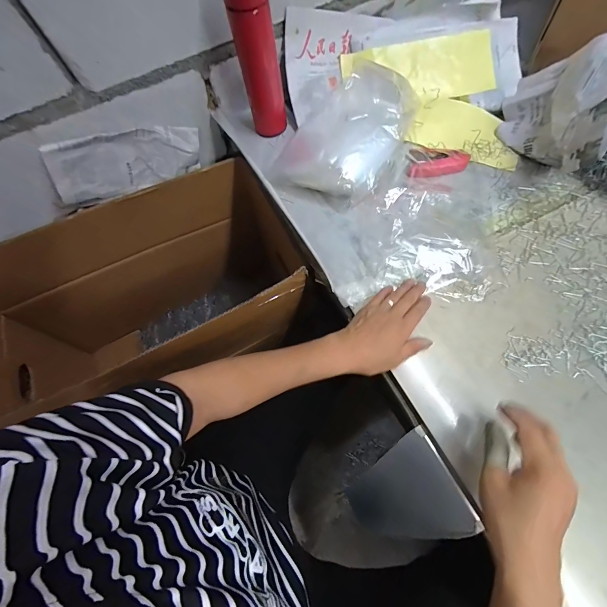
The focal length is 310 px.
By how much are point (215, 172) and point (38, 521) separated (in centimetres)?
62.6

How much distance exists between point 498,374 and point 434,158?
36.3 centimetres

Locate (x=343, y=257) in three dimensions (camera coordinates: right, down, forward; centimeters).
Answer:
(6.3, -7.2, 48.6)

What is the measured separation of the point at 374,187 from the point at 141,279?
0.624m

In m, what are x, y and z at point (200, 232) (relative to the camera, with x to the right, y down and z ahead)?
(-0.252, -0.174, 0.763)

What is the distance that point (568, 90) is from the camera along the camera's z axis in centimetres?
45.3

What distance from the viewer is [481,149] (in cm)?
56.6

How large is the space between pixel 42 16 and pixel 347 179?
51.4 cm

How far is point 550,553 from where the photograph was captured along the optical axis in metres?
0.242

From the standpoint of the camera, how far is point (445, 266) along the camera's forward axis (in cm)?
46.5

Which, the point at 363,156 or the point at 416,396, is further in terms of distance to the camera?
the point at 363,156

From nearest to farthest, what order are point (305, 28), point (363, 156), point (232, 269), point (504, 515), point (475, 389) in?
point (504, 515) → point (475, 389) → point (363, 156) → point (305, 28) → point (232, 269)

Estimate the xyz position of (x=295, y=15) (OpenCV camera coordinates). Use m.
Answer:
(-0.016, -0.540, 0.584)

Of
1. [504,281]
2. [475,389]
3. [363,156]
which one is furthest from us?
[363,156]

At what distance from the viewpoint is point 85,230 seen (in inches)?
23.65

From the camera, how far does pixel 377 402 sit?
3.256ft

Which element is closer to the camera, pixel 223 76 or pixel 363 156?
pixel 363 156

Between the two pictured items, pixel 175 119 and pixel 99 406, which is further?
pixel 175 119

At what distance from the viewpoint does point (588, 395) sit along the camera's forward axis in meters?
0.381

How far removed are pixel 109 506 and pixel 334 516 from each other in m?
0.948

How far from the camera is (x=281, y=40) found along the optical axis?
0.599 m

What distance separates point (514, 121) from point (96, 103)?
762 millimetres

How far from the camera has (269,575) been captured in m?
0.302
